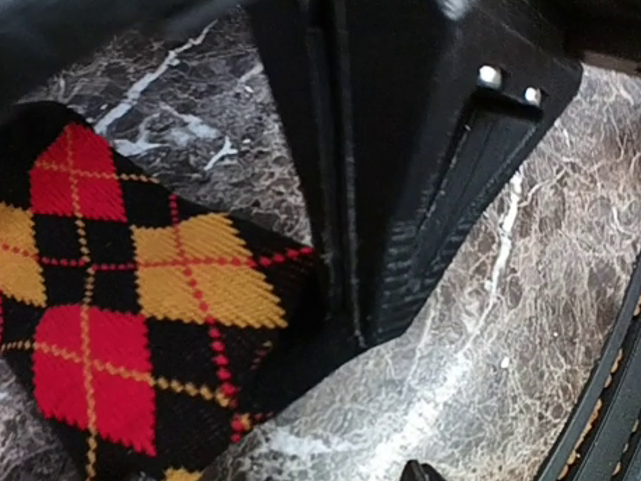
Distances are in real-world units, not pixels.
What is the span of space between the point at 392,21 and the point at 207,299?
0.270ft

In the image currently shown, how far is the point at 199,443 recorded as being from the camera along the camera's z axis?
9.7 centimetres

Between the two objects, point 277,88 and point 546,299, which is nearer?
point 277,88

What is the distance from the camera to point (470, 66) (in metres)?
0.07

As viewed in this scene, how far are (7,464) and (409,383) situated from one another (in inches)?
5.38

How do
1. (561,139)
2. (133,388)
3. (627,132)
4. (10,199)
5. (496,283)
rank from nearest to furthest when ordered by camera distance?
(133,388) < (10,199) < (496,283) < (561,139) < (627,132)

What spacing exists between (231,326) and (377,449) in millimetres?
75

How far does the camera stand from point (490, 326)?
18.6cm

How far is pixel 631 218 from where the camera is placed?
0.25 m

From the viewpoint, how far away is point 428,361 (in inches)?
6.73

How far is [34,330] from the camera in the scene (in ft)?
0.39

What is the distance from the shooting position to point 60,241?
0.450ft

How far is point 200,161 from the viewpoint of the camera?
17.8 centimetres

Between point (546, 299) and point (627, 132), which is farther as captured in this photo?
point (627, 132)

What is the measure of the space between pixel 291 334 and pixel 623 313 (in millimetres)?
195

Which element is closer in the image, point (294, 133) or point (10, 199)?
point (294, 133)

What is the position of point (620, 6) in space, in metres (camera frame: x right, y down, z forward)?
(0.054, -0.040, 0.067)

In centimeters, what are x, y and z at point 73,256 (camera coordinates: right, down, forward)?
(-7.6, 0.5, 13.5)

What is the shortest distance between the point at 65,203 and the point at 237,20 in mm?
130

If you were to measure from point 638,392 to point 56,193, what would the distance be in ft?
0.89

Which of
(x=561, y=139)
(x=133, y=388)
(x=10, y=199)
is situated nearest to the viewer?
(x=133, y=388)

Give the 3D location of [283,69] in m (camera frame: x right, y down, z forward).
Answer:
(-0.006, -0.032, 0.085)

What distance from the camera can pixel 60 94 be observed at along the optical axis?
6.76 inches
